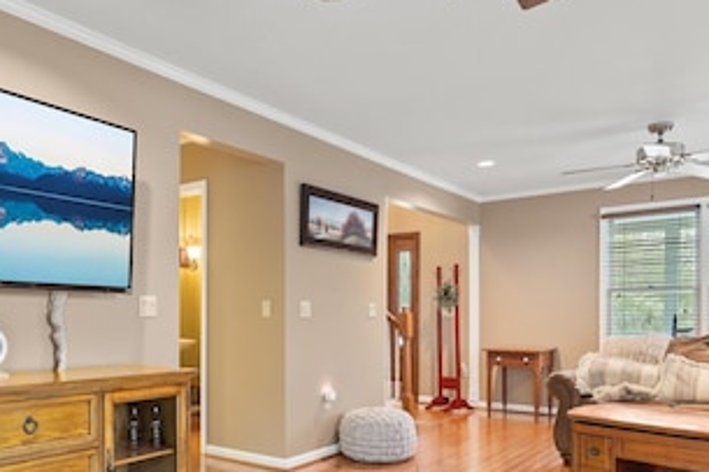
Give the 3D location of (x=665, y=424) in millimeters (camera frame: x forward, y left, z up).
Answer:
(3205, -1586, -998)

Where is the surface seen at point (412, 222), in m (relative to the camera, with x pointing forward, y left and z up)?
(8.29, -0.72, 0.12)

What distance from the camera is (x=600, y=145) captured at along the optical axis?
216 inches

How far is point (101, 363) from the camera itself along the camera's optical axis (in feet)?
9.35

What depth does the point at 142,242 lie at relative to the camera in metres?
3.14

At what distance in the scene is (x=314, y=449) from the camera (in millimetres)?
4369

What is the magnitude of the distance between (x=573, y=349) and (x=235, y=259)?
13.6 ft

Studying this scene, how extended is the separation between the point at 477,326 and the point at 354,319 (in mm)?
2818

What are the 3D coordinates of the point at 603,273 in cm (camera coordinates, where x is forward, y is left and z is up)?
(677, -258, -46)

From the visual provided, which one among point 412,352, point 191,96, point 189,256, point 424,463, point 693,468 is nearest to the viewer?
point 693,468

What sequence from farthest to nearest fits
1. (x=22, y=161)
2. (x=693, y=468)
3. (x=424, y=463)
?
(x=424, y=463), (x=693, y=468), (x=22, y=161)

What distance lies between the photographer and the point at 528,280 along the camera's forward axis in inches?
282

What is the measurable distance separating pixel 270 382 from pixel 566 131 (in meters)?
2.97

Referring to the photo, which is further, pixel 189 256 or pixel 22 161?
pixel 189 256

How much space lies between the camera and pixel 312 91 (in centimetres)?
398

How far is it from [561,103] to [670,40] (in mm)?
927

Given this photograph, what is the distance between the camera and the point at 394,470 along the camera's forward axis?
4132 millimetres

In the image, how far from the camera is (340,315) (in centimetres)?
485

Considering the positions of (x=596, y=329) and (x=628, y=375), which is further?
(x=596, y=329)

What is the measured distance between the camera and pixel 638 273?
665 cm

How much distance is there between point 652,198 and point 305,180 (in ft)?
12.9

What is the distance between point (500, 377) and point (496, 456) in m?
2.48

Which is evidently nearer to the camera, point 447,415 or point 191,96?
point 191,96
